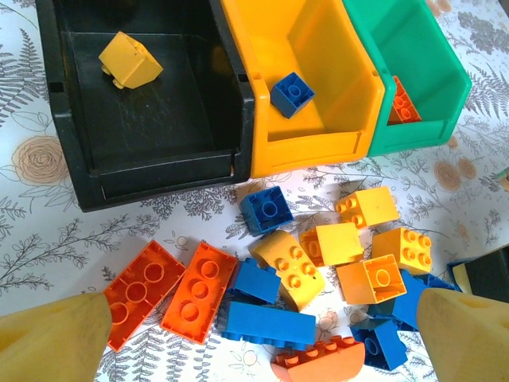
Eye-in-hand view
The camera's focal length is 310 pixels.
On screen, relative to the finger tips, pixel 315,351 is lower.
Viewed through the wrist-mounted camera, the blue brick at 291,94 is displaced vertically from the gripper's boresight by 2.7cm up.
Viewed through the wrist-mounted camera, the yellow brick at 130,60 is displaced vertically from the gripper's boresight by 5.8cm up.
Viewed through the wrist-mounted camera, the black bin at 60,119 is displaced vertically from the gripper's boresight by 3.4cm up.
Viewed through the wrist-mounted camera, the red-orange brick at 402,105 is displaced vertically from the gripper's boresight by 0.8cm up.
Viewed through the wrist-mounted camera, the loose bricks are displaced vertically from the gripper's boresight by 9.8cm down.
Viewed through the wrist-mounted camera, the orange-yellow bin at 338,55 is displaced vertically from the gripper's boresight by 6.1cm up.
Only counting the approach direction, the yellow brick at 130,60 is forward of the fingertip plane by 19.7cm.
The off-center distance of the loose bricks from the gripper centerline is 0.4cm right.
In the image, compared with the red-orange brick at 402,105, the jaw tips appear lower.
